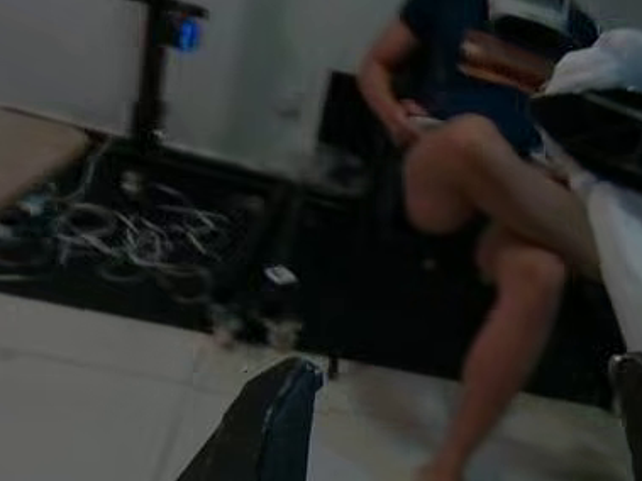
Prompt: Give the depth of the seated person seen at (495, 141) relative to the camera. A rough figure will do. Say it as you would aloud.
Response: Forty-one inches.

Prompt: Guess how far the spot at pixel (82, 144) is from the lens. A rough figure will do. Say it as you would aloud.
Response: Twenty inches.

Prompt: I want the depth gap: how far behind the spot at pixel (458, 183) is the spot at pixel (366, 80)? A rough figure will do. Say it as you would aloud.
Response: Seventeen inches.

Prompt: What's the z-distance of the spot at pixel (260, 380) from the camera? A rough figure will do. Say it as you would aloud.
Response: Four inches.

